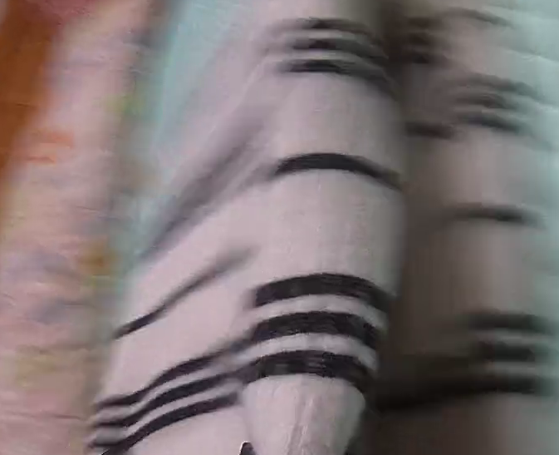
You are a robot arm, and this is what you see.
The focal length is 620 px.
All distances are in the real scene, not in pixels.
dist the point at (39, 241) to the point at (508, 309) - 103.2 centimetres.
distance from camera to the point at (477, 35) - 23.4 centimetres.
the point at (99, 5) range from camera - 141.1 centimetres.
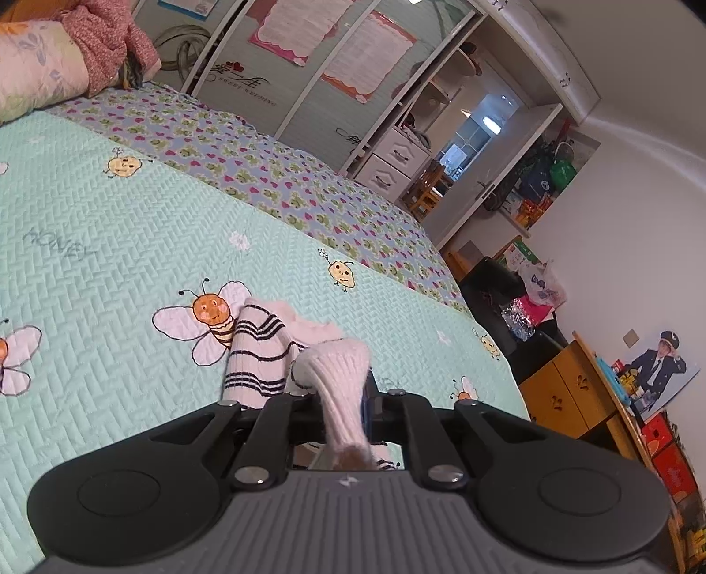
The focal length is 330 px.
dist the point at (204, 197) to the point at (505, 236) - 248.3 centimetres.
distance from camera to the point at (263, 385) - 38.3 centimetres.
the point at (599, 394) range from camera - 103.4 centimetres.
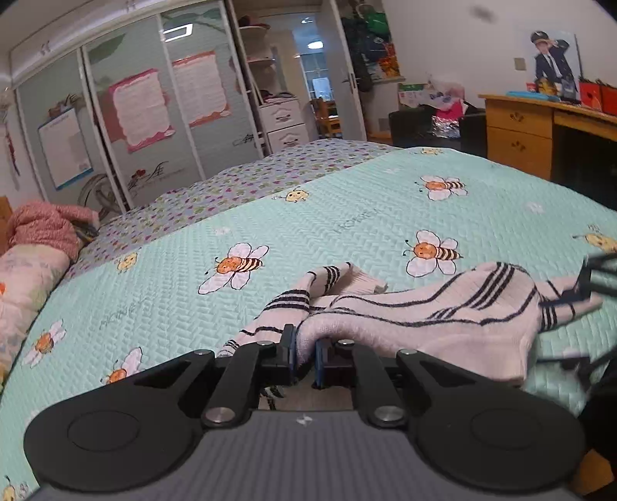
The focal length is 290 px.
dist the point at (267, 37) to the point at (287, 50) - 47.0 centimetres.
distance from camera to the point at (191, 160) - 215.7 centimetres.
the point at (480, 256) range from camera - 42.1 centimetres.
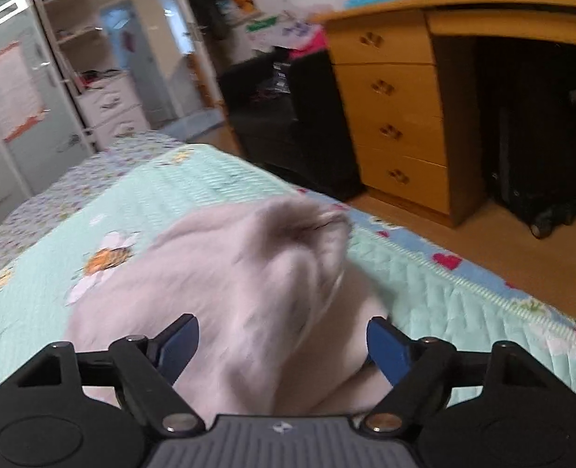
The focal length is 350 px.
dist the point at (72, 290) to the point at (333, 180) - 96.0 centimetres.
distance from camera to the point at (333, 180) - 122.1 centimetres.
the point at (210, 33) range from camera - 233.8 centimetres.
